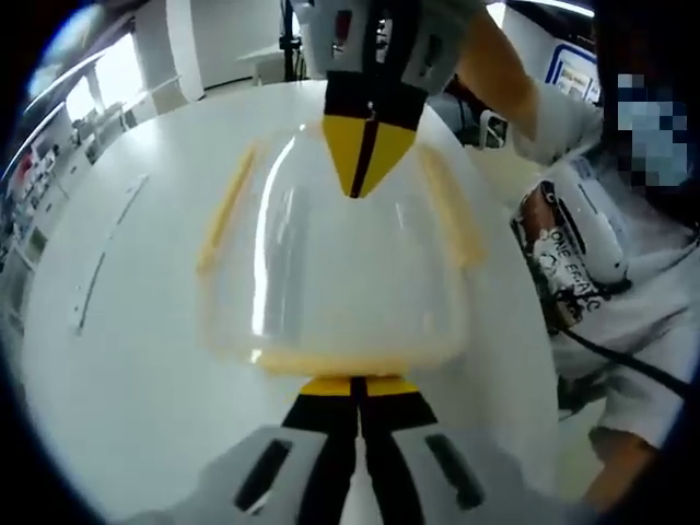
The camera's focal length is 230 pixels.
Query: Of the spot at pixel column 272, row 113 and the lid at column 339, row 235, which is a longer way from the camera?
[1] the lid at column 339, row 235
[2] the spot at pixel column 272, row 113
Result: [2]
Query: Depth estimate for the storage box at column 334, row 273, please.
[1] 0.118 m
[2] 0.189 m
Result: [2]
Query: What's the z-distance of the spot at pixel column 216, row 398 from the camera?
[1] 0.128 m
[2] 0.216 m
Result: [1]
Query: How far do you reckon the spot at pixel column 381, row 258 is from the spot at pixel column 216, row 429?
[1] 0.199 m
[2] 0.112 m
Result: [1]
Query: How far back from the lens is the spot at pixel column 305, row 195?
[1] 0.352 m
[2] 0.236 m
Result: [2]
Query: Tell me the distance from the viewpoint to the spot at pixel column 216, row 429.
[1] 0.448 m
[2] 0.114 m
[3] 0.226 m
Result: [2]
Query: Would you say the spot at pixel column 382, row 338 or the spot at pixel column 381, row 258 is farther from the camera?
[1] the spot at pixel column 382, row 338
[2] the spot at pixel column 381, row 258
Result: [2]
